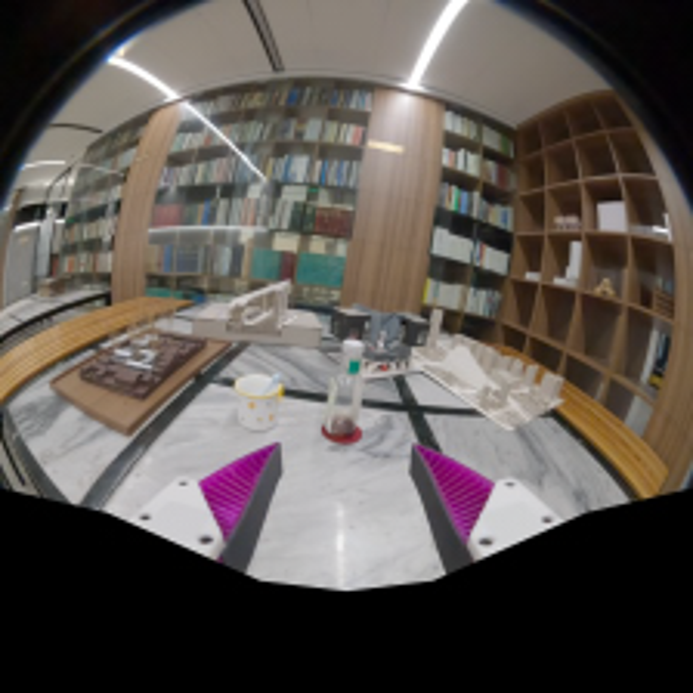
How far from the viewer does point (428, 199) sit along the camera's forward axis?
222.7 cm

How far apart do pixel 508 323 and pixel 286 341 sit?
2424mm

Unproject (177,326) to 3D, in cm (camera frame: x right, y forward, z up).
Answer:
(-80.1, 110.1, 9.2)

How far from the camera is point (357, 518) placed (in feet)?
1.157

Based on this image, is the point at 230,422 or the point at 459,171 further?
the point at 459,171

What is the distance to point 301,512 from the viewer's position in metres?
0.349

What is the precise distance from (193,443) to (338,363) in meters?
0.620

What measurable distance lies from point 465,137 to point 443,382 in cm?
274.4

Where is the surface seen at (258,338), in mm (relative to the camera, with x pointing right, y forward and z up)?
(-355, 1048, 28)

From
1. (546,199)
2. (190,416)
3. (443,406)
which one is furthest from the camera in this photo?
(546,199)

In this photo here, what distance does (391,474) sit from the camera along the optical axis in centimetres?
46.2

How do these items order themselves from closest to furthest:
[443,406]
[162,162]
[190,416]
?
1. [190,416]
2. [443,406]
3. [162,162]

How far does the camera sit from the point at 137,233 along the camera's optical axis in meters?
2.171

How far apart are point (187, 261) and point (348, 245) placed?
5.435 ft

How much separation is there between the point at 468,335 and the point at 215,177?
10.814ft

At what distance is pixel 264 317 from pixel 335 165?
76.08 inches

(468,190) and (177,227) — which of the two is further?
(468,190)

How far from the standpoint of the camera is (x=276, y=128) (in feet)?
6.449

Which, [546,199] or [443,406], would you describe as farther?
[546,199]

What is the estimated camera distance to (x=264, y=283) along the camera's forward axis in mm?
2438

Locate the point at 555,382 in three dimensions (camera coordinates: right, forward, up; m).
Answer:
(0.892, 0.890, -0.155)

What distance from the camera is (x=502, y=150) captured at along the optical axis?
2021mm

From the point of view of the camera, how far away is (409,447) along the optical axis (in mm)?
553
